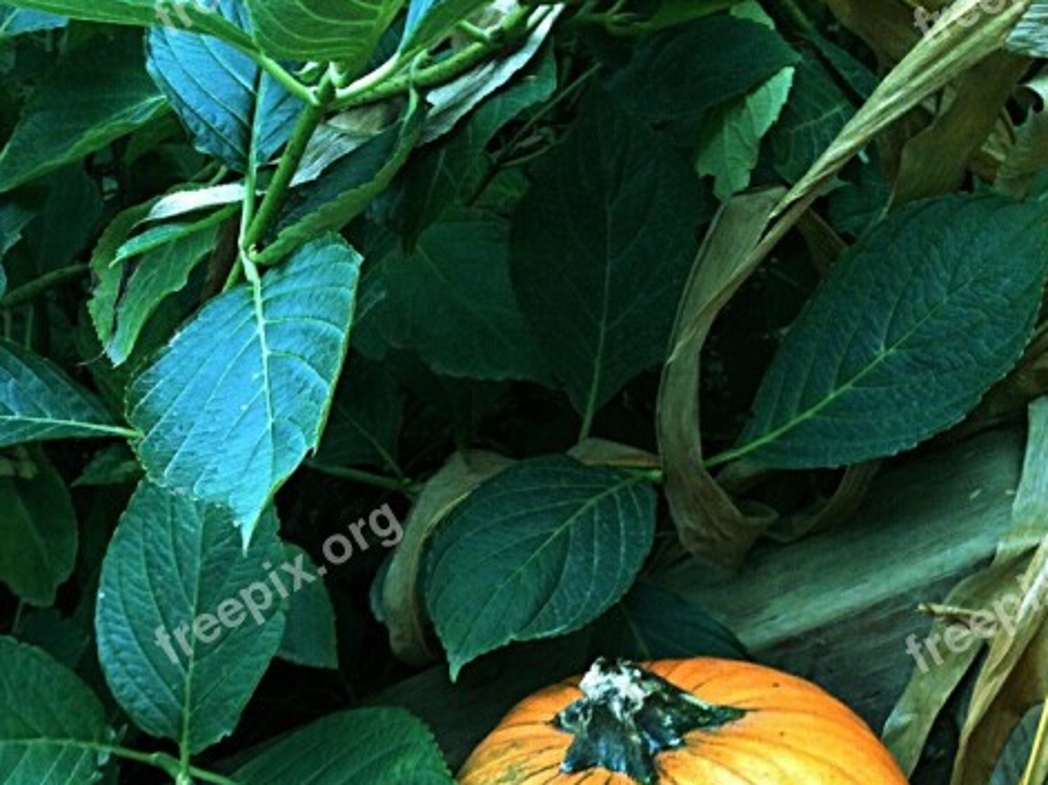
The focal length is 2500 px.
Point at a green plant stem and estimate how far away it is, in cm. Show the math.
Pixel: (285, 172)
Endpoints: (248, 272), (330, 78)
Size in pixels = √((330 - 248)² + (272 - 78)²) = 211 px
Real size ≈ 7.3 cm
Distance = focal length × real size / size in pixels = 2500 × 7.3 / 211 = 86.5 cm
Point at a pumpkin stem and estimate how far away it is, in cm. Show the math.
Pixel: (633, 721)
Endpoints: (557, 728), (744, 712)
Size in pixels = √((744 - 557)² + (728 - 712)²) = 188 px
Real size ≈ 7.0 cm
Distance = focal length × real size / size in pixels = 2500 × 7.0 / 188 = 93.1 cm
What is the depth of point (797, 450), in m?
0.975
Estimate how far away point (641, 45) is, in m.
1.032
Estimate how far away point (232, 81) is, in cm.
89.7
